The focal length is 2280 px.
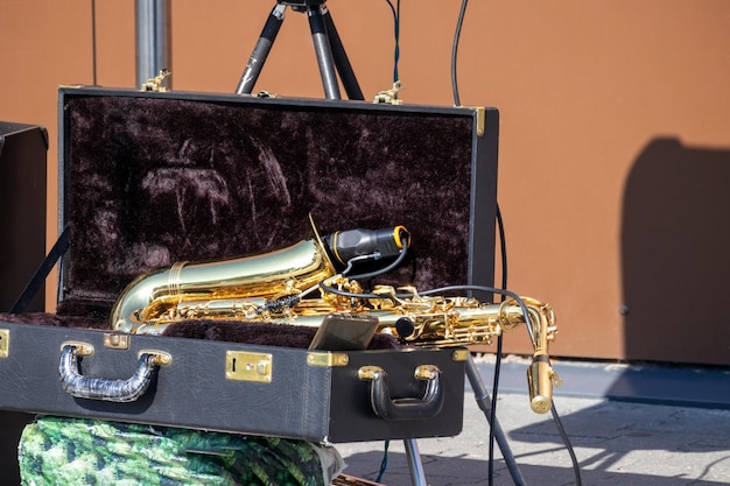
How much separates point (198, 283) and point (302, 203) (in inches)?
13.0

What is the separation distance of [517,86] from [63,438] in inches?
196

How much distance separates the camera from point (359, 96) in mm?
6125

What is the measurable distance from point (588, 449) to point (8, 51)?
3.63m

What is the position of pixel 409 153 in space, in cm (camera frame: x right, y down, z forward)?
(10, -21, 534)

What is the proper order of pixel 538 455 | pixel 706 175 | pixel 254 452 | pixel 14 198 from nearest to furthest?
pixel 254 452
pixel 14 198
pixel 538 455
pixel 706 175

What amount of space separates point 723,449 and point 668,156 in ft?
6.07

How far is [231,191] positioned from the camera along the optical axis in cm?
573

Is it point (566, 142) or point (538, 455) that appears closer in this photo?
point (538, 455)

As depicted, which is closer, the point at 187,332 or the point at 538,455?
the point at 187,332

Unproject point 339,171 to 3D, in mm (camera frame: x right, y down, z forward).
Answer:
(-60, -171, 5492)

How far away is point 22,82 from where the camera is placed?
9.98 metres

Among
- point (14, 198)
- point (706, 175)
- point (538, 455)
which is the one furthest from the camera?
point (706, 175)

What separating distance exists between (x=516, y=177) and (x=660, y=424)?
62.4 inches

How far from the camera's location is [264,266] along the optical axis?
5406mm

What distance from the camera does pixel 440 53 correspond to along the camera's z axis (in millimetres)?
9359

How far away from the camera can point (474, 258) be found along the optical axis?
16.8 feet

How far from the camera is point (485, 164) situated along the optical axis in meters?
5.10

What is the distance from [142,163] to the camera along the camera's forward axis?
18.9 feet

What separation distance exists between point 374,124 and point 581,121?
3965 mm

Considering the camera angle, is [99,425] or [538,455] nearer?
[99,425]

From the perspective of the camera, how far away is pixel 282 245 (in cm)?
557

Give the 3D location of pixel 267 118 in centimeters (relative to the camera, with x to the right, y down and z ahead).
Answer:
(-24, -30, 556)
